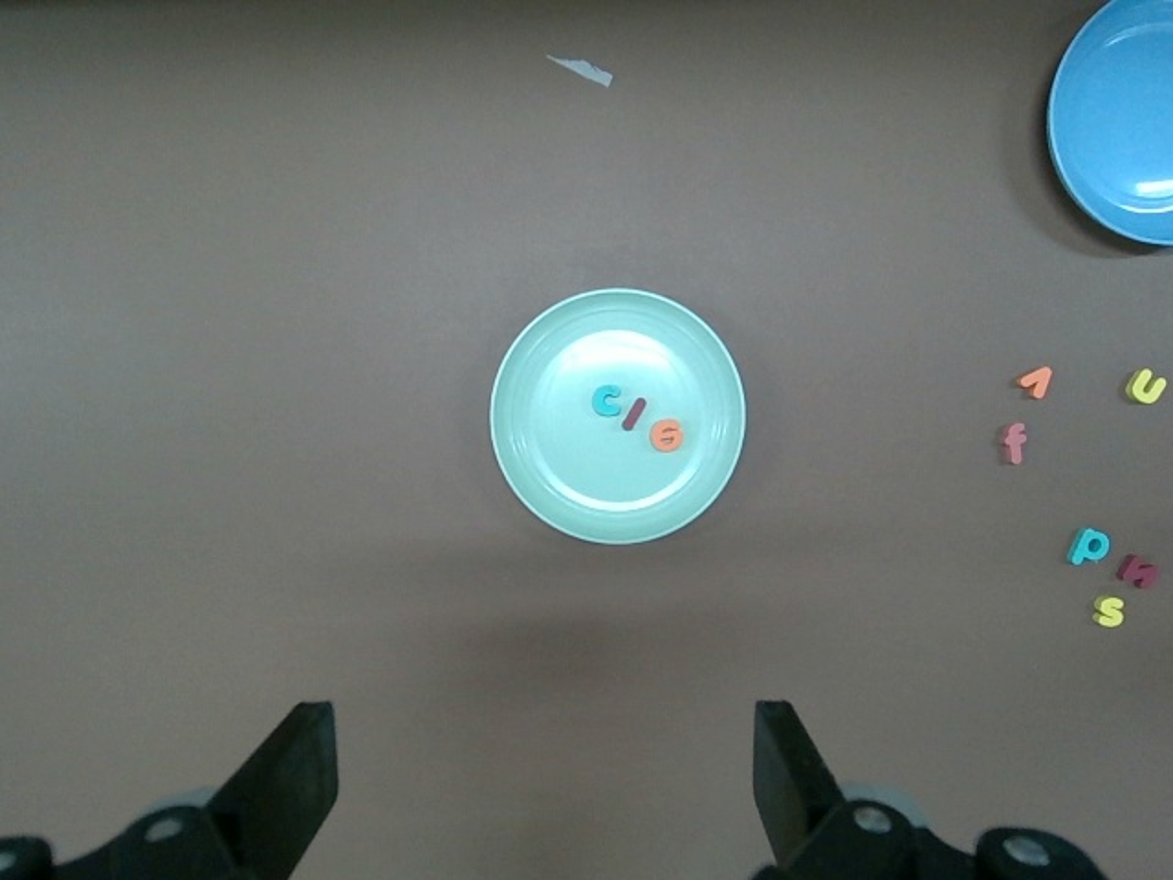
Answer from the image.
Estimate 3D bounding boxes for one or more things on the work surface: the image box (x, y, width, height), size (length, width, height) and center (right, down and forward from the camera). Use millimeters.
- mint green plate: [489, 290, 257, 254], [192, 189, 20], [23, -17, 562] mm

